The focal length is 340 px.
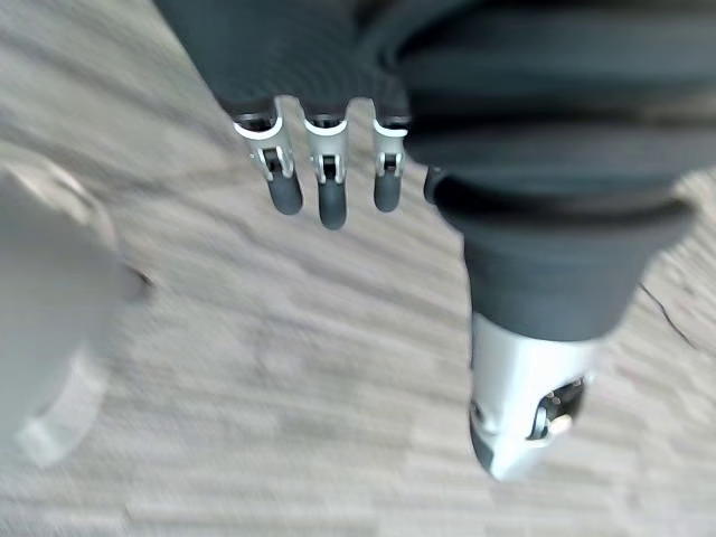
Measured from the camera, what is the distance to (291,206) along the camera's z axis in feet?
0.55

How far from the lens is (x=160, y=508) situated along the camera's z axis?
0.52 m

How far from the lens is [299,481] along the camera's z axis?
0.61m

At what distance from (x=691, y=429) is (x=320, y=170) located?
186.5 cm

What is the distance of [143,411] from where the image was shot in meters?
0.51

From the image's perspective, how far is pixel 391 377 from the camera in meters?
0.69

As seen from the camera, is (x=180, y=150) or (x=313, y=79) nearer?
(x=313, y=79)

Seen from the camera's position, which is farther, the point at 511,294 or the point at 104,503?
the point at 104,503

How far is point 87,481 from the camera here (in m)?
0.47

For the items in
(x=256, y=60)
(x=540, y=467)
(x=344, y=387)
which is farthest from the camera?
(x=540, y=467)

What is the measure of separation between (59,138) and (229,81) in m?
0.58

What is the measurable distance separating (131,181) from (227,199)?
0.428ft

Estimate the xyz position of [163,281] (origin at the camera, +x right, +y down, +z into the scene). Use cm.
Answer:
(-30.9, 0.9, 51.9)

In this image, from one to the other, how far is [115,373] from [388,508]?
56.7 centimetres

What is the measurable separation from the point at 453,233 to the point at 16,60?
0.76 m

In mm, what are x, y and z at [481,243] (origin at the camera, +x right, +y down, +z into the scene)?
(22, -6, 65)

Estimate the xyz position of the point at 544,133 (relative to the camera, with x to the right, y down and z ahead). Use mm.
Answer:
(26, -21, 51)

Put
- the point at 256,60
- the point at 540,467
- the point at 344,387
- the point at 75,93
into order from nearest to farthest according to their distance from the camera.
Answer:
1. the point at 256,60
2. the point at 75,93
3. the point at 344,387
4. the point at 540,467

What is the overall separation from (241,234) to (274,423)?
0.33 metres

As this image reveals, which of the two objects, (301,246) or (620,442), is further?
(620,442)

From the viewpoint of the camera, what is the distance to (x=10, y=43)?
1.454 ft

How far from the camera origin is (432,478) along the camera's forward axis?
745 millimetres

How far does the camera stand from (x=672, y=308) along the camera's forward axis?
1.24 m
